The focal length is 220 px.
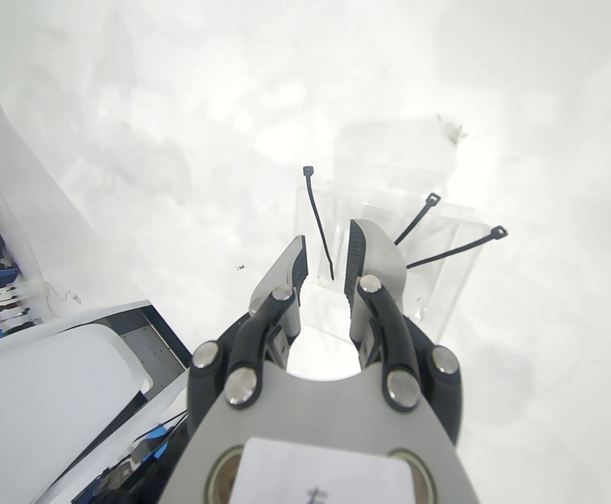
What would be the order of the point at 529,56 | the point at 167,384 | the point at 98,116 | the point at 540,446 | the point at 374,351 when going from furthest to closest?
1. the point at 167,384
2. the point at 98,116
3. the point at 540,446
4. the point at 529,56
5. the point at 374,351

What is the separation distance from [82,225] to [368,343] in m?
2.97

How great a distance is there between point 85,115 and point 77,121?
0.03m

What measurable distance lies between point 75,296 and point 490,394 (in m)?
4.07

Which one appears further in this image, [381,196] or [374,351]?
[381,196]

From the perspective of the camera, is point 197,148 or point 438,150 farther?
point 197,148

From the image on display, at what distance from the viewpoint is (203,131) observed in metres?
0.19

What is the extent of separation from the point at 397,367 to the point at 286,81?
17.4cm

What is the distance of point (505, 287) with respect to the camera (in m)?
0.13

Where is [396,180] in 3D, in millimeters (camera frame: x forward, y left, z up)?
(136, -47, 36)

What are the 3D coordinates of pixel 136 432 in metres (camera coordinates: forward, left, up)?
(0.344, 0.303, -0.319)

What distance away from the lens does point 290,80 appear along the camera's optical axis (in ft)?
0.47

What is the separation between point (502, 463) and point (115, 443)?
48.8 cm

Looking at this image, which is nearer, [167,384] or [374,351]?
[374,351]

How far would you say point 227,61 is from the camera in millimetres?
159

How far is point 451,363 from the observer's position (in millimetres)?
64

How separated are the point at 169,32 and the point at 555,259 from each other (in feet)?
1.02

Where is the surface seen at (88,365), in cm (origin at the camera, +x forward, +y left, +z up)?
(30.5, 33.8, -18.7)

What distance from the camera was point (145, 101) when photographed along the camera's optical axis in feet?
0.67

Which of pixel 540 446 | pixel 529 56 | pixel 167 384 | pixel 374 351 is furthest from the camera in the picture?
pixel 167 384

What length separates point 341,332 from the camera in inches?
7.47

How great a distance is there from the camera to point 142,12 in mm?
177

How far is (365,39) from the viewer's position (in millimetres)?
121
